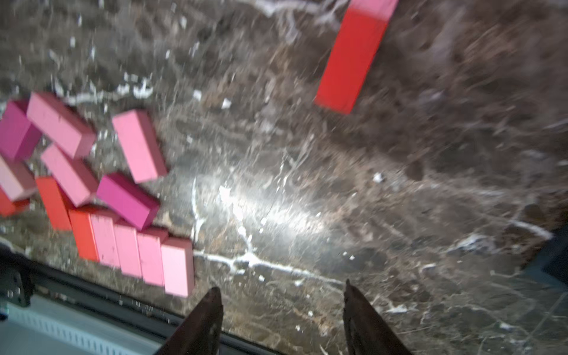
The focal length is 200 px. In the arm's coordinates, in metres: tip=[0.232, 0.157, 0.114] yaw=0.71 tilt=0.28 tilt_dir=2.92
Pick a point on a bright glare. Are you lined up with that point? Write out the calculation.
Bright glare: at (261, 212)
Spot straight below the gripper: (301, 210)
Gap right in the image ≈ -0.041 m
Gap up in the image ≈ -0.005 m
Image right, in the arm's axes = (cos(yaw), sin(yaw)) = (cos(0.71), sin(0.71)) = (0.758, 0.652)
Image up, in the arm's axes = (-sin(yaw), cos(yaw)) = (-0.652, 0.758)
Move = gap right × image right + gap up × image up = -0.041 × (0.758, 0.652) + (-0.005) × (-0.652, 0.758) = (-0.028, -0.031) m
Goal = tip + move = (0.232, 0.157) + (-0.028, -0.031) = (0.204, 0.126) m
Distance to move = √((-0.028)² + (-0.031)²) = 0.042 m
Lined up (within 0.02 m)? 0.042 ≥ 0.02, so no
